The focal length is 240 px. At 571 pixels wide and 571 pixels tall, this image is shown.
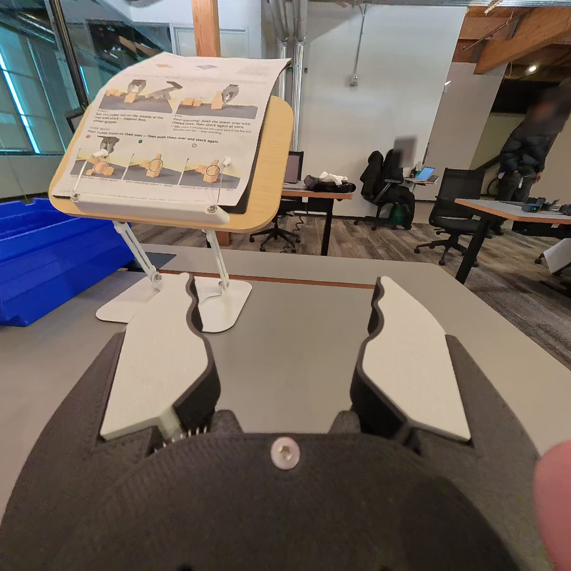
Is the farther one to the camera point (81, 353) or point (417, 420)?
point (81, 353)

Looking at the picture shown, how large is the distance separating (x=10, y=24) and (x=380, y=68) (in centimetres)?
588.3

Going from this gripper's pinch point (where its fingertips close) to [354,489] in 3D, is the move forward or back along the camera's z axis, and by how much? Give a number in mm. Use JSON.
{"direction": "back", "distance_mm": 100}

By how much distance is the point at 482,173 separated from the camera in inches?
110.65

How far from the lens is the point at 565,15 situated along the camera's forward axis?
3.649m

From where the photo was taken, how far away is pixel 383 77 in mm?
3634

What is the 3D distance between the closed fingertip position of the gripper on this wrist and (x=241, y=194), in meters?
0.221

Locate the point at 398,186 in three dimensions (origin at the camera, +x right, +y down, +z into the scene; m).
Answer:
(1.813, -1.589, 3.838)

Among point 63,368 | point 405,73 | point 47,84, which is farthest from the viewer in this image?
point 47,84

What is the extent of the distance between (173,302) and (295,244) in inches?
121.22

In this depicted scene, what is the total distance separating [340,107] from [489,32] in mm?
2904

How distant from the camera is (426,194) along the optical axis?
4.501m

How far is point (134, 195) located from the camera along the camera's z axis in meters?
0.335

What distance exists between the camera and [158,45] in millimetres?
3233

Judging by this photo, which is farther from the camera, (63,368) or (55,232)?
(55,232)

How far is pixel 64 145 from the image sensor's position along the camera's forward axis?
4.934 meters

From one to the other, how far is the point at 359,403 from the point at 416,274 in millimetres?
596

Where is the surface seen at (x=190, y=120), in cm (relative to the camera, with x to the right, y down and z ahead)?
(-14.4, -25.2, 36.5)

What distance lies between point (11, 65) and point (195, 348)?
7.070 metres

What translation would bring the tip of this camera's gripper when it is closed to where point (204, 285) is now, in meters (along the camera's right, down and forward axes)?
(-0.161, 0.008, 0.329)

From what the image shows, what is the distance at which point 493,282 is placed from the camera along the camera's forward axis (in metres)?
2.433

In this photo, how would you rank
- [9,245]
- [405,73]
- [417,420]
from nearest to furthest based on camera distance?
[417,420] → [9,245] → [405,73]

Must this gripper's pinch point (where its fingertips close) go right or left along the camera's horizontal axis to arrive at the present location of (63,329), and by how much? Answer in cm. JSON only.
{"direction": "left", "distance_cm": 32.8}

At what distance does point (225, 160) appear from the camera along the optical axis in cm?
33.6

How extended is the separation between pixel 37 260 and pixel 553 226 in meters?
2.727

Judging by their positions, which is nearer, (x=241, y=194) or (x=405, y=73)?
(x=241, y=194)

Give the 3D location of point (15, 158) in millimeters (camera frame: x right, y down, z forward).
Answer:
(-4676, -2198, 4151)
